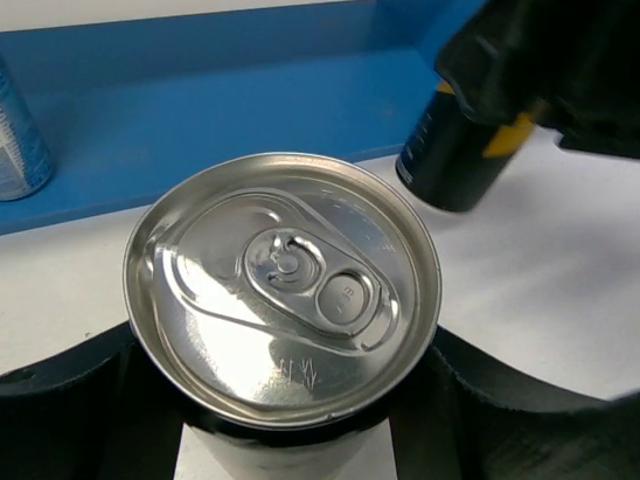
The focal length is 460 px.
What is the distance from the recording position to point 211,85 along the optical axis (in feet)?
1.239

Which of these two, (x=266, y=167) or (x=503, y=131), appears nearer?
(x=266, y=167)

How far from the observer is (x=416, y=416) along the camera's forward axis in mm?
97

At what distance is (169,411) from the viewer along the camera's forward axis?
0.109 m

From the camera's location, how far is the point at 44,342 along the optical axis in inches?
10.19

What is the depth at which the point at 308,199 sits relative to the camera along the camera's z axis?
0.094m

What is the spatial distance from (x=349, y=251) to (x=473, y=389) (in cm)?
3.1

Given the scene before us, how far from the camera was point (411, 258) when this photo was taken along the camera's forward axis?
86 millimetres

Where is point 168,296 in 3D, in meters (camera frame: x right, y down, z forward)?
(-0.028, 0.010, 0.084)

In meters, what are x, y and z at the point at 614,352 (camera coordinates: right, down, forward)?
(0.202, 0.077, 0.314)

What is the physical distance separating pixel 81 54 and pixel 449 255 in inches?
13.41

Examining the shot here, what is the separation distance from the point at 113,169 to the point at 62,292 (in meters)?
0.094

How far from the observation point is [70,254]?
0.291 m

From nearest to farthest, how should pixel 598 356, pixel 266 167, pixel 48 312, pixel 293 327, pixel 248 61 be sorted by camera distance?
pixel 293 327, pixel 266 167, pixel 48 312, pixel 598 356, pixel 248 61

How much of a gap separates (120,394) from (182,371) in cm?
1.5

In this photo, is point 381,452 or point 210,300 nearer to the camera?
point 210,300

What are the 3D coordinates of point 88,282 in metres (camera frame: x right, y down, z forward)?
(-0.146, 0.026, 0.282)

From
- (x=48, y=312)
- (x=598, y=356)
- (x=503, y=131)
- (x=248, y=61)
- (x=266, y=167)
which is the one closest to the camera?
(x=266, y=167)

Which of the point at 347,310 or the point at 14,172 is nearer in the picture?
the point at 347,310

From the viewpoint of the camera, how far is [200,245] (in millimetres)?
89

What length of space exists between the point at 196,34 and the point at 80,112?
13.3 cm

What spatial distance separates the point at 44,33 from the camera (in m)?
0.384

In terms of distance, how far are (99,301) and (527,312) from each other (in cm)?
28.4
